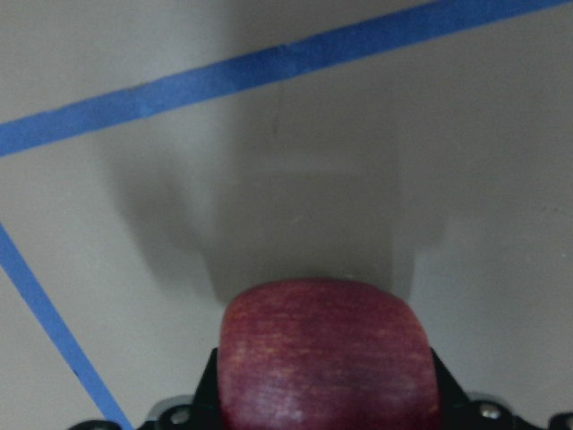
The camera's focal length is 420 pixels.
What's the length of the vector from the spot at 404,23 to the spot at 73,57? Measure in inches.

3.8 inches

please estimate depth for the spot at 95,168
Measure in inches.

5.5 inches

Between the spot at 132,306 and the spot at 404,23, which is at greater depth?

the spot at 132,306

Could you estimate how far the spot at 244,69 is from the camera? Measure in inches.

4.9 inches

Tell me the distance from the viewpoint to the spot at 446,321. Measure in inches.

6.8 inches

How far does the spot at 73,57 lie from the point of view of this shot? Measure in inches.

4.8 inches

